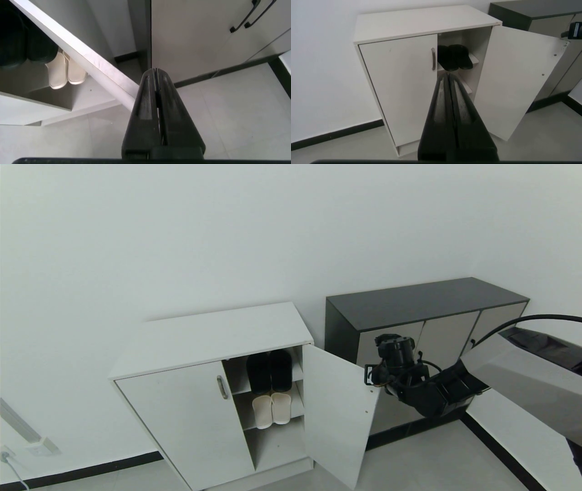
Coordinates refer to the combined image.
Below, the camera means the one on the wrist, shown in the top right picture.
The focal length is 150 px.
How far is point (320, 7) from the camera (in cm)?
60.1
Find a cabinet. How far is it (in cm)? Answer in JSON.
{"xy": [418, 23], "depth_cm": 55.0}
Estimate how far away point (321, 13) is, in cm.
61.1
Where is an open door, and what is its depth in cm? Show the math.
Position in the image: (518, 77)
Opposite edges: (485, 58), (538, 92)
Size in the image = √((538 - 485)² + (92 - 58)²) = 63 px
Actual size ≈ 27.2 cm
Distance = focal length · actual size / size in the image = 150 · 27.2 / 63 = 64.8 cm
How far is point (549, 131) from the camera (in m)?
1.181
